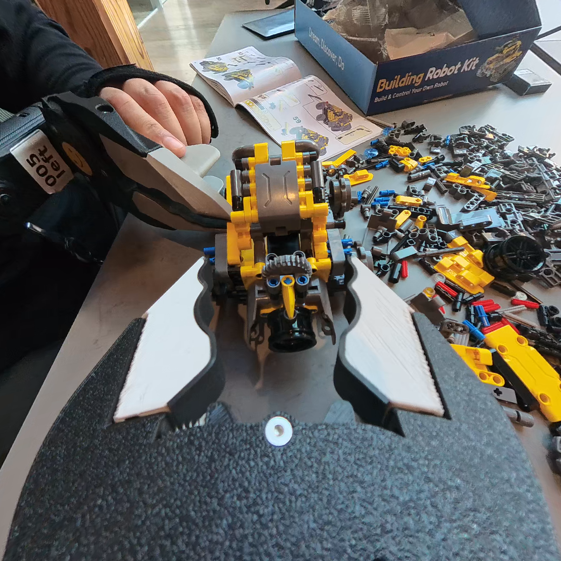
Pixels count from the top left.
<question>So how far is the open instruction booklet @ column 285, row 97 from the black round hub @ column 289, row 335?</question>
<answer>359 millimeters</answer>
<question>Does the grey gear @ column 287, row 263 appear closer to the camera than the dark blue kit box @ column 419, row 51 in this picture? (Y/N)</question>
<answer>Y</answer>
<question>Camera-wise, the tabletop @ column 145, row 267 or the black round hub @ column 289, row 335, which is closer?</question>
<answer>the black round hub</answer>
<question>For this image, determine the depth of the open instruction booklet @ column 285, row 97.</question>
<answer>338 millimeters</answer>
